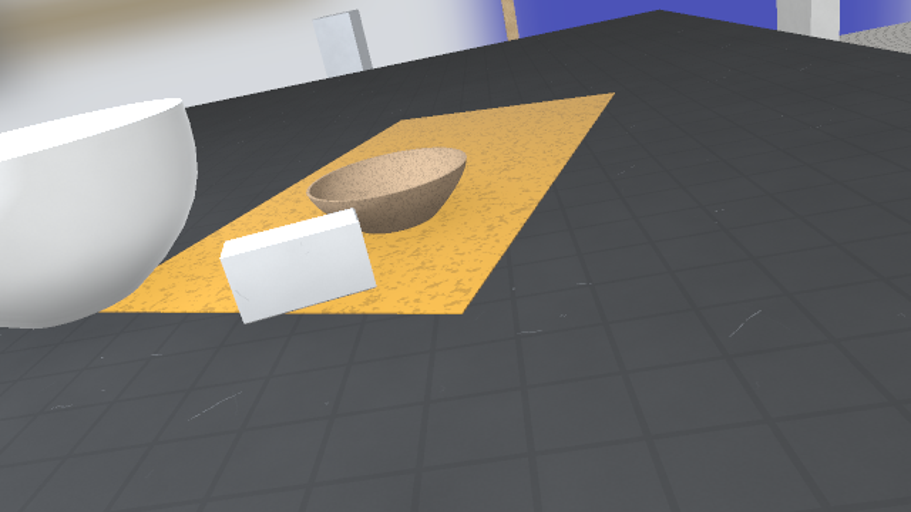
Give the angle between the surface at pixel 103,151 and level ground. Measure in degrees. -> 89 degrees
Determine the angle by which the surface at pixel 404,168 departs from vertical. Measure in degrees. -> 36 degrees
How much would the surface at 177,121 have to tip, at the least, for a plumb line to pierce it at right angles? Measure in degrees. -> 90 degrees
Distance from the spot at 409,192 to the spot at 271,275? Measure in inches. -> 3.2 inches
